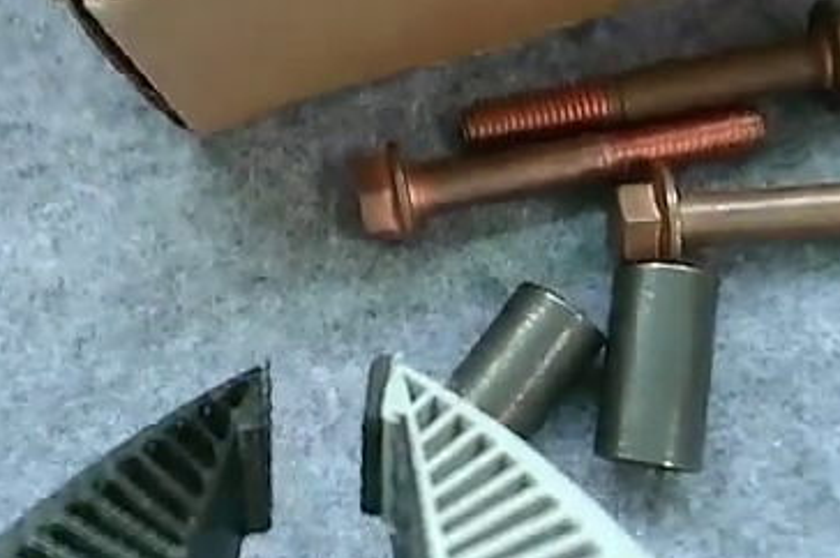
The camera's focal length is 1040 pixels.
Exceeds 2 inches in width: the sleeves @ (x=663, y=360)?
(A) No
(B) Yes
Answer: (A)
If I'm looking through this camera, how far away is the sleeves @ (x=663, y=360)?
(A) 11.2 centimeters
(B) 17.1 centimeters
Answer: (B)
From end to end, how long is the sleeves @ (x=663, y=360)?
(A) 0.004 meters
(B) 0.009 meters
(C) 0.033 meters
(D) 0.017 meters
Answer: (C)
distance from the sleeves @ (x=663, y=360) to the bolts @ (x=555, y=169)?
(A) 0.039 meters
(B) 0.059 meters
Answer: (A)
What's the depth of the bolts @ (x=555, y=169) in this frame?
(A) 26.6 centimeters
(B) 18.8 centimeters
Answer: (B)
